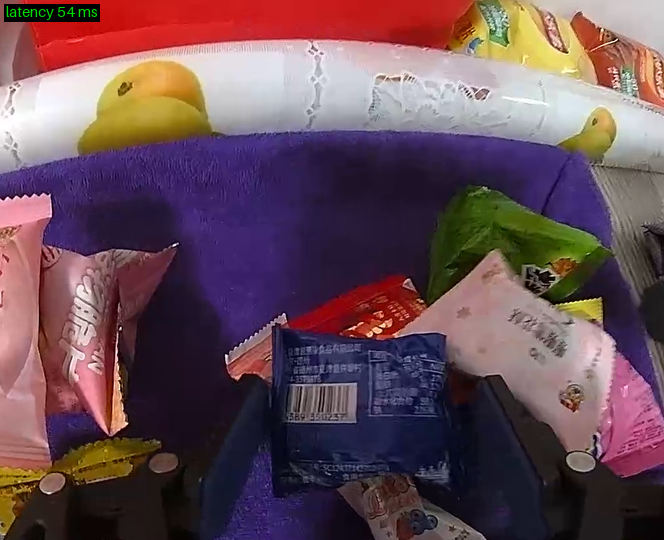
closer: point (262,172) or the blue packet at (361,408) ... The blue packet at (361,408).
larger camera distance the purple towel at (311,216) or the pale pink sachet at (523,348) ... The purple towel.
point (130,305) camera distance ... 12.7 cm.
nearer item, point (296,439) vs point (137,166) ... Point (296,439).
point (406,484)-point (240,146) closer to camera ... Point (406,484).
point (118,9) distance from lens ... 13.4 cm.
